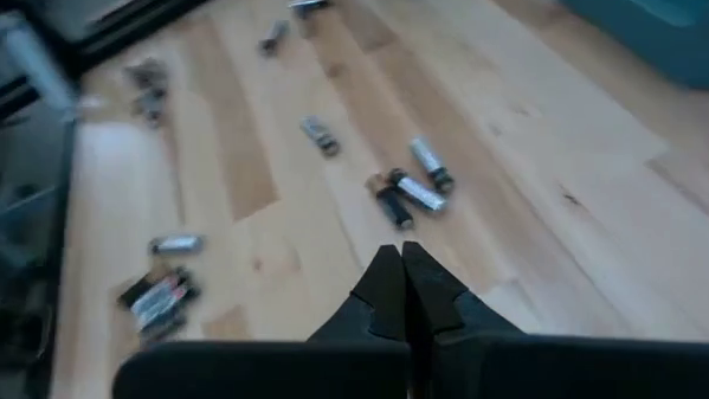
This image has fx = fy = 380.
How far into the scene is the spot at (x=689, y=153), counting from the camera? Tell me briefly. In camera coordinates, the spot at (x=689, y=153) has a depth of 24.5 centimetres.
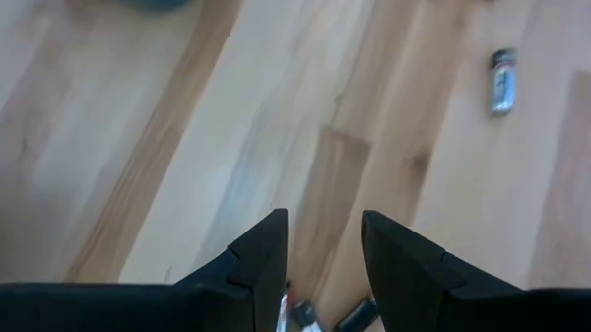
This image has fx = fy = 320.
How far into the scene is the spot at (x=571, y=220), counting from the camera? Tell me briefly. In camera coordinates, the spot at (x=571, y=220) has a depth of 23.0 centimetres.
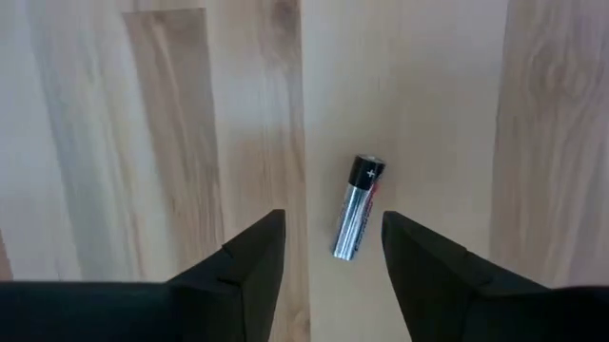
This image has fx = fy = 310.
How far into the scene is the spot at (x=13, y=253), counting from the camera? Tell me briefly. In camera coordinates, the spot at (x=13, y=253) has a depth of 17.6 centimetres.
